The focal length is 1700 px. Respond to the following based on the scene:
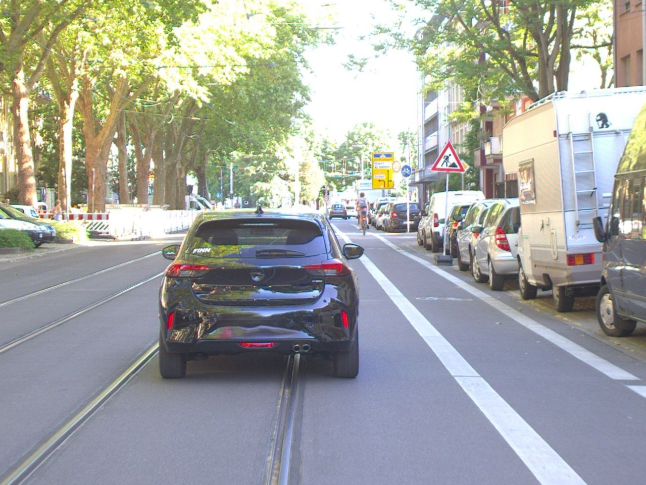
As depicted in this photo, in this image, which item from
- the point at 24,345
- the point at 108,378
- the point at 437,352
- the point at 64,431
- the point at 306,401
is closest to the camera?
the point at 64,431

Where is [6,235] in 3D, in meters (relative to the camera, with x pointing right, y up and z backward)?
(-9.12, 0.22, -48.90)

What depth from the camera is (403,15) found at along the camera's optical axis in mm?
63761

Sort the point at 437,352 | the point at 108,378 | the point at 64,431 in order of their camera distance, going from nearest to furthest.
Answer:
1. the point at 64,431
2. the point at 108,378
3. the point at 437,352

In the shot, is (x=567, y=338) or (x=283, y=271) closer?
(x=283, y=271)

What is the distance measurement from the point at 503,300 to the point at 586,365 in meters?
9.90

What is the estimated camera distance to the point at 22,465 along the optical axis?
391 inches

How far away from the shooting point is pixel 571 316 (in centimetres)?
2307

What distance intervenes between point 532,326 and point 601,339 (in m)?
1.60

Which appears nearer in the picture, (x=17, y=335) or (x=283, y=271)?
(x=283, y=271)

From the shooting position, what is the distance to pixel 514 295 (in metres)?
27.6

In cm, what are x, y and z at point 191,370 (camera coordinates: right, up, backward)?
(-108, -104, -1389)

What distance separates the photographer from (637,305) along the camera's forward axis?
19.0m

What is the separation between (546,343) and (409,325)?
239 centimetres

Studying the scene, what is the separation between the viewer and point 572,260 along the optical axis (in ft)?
74.1

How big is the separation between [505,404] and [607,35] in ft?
183

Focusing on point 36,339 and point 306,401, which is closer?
point 306,401

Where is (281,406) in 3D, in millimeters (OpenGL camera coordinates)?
(-300, -1194, -12438)

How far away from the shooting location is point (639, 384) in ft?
48.5

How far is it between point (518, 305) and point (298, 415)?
13294 mm

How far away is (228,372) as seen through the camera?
534 inches

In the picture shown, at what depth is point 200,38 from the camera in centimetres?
7193

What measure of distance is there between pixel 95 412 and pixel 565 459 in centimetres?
381
